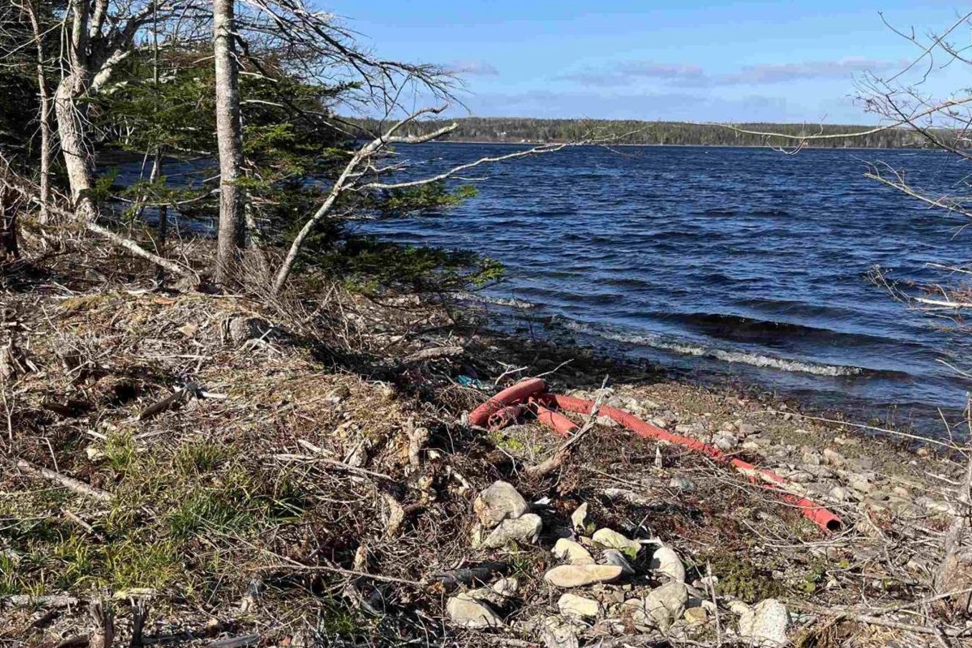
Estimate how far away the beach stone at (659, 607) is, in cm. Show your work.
Edges: (641, 604), (686, 604)
Real span ≈ 20.5 cm
Span in the image = 686 - 641 = 45 px
Focal length ≈ 850 px
Distance from the camera = focal length × real span / span in the image = 850 × 20.5 / 45 = 387.2 cm
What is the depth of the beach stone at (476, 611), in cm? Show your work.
Edges: (449, 597), (498, 625)
Real span ≈ 24.3 cm
Span in the image = √((498 - 449)² + (625 - 597)²) = 56 px
Distance from the camera = focal length × real span / span in the image = 850 × 24.3 / 56 = 368.8 cm
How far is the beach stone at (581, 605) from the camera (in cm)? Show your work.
Edges: (558, 601), (599, 611)
Real span ≈ 19.2 cm
Span in the image = √((599 - 558)² + (611 - 601)²) = 42 px
Distance from the camera = focal length × real span / span in the image = 850 × 19.2 / 42 = 388.6 cm
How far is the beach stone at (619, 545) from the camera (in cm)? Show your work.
Edges: (593, 532), (638, 552)
Real span ≈ 25.5 cm
Span in the image = √((638 - 593)² + (552 - 532)²) = 49 px
Distance from the camera = focal length × real span / span in the image = 850 × 25.5 / 49 = 442.3 cm
